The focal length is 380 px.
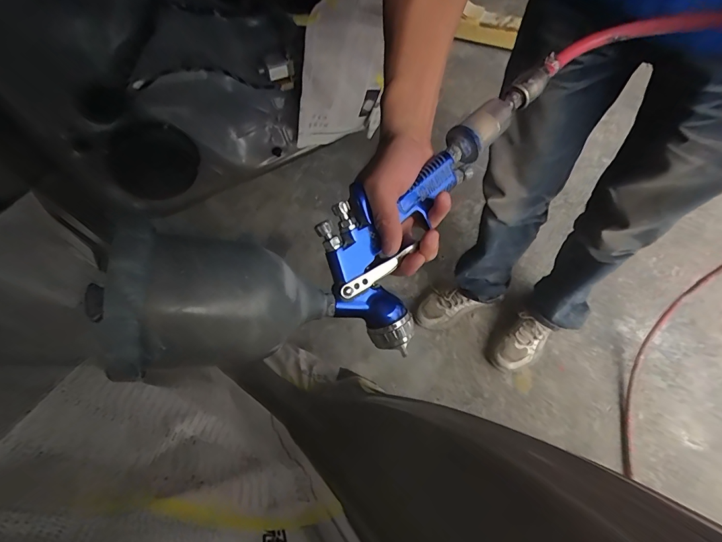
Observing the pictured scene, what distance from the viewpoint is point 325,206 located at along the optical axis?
1.333 meters

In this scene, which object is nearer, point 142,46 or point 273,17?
point 142,46

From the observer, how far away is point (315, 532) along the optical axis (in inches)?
11.09

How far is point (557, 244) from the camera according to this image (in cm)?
120.2

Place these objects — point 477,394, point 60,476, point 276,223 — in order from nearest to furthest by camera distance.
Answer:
point 60,476 → point 477,394 → point 276,223

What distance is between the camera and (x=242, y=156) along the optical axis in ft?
2.742

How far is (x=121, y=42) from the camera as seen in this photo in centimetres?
59.3

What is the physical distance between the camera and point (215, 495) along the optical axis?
0.982 feet

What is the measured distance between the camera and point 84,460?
30.9cm

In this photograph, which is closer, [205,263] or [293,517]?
[205,263]

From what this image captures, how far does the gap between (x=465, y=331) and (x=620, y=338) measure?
427mm

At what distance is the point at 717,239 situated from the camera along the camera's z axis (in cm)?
115.0

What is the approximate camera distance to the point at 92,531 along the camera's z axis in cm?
21.2

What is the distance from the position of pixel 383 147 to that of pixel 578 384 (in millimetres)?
947

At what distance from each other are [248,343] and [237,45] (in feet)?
2.050

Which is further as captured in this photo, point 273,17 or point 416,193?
point 273,17

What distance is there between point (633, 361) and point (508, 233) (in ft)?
1.844

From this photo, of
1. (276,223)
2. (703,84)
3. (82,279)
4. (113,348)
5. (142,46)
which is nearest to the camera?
(113,348)

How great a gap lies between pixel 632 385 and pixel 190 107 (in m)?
1.213

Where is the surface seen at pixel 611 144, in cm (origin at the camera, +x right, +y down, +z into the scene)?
(81.1, -41.1, 123.1)

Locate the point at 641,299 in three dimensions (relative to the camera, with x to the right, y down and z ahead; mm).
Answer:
(804, 81, 1090)

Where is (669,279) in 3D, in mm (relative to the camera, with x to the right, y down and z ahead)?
(890, 24, 1096)

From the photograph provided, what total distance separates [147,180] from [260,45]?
0.335 m
